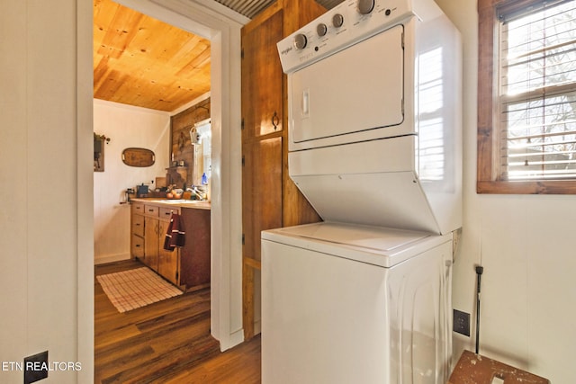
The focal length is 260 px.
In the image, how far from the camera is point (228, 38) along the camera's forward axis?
1932 mm

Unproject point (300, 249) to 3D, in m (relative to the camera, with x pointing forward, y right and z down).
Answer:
(1.05, 0.05, 0.23)

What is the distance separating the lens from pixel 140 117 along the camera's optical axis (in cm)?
439

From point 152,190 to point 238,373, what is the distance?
3.71 m

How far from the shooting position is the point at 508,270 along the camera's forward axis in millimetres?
1182

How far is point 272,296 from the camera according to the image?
1.19 m

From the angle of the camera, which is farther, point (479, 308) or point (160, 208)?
point (160, 208)

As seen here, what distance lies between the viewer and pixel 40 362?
124cm

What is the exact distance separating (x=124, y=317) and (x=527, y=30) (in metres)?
3.36

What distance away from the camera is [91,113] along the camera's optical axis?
137 cm

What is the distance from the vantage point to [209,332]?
2.09 meters

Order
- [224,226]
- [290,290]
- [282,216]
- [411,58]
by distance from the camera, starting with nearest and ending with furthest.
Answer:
[411,58] < [290,290] < [282,216] < [224,226]

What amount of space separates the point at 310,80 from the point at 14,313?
5.77ft

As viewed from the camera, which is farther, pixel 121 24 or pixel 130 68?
pixel 130 68

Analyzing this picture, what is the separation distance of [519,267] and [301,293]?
3.25 ft

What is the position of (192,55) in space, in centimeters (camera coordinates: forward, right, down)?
(265, -99, -141)

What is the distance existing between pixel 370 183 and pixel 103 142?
4393 millimetres

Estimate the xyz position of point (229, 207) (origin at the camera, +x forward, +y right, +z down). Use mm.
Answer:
(1959, -449, 117)

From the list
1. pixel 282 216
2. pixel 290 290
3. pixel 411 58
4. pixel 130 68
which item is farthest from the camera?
pixel 130 68

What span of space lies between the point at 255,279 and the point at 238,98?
1.44m

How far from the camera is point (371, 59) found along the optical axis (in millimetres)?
1023

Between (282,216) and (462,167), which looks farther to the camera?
(282,216)

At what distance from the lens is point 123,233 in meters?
4.17
